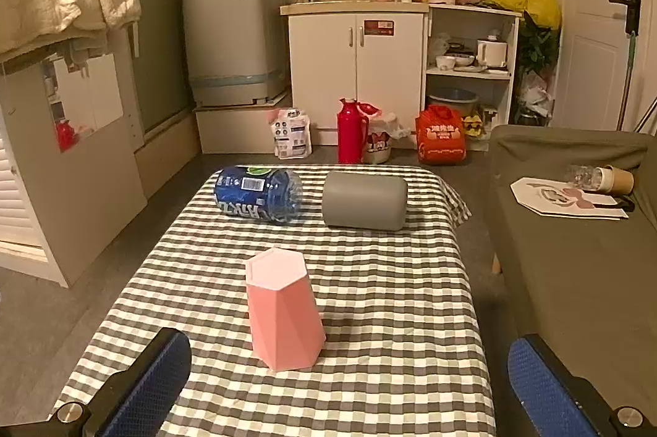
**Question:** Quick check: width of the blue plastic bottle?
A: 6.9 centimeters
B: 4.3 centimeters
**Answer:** A

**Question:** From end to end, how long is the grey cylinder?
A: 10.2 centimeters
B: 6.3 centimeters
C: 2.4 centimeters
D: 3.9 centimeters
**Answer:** A

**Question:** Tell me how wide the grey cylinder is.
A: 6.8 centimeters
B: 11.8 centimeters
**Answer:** A

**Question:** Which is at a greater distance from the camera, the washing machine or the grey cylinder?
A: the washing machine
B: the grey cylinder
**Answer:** A

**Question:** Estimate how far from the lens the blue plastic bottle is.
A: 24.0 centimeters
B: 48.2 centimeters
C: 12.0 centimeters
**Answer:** B

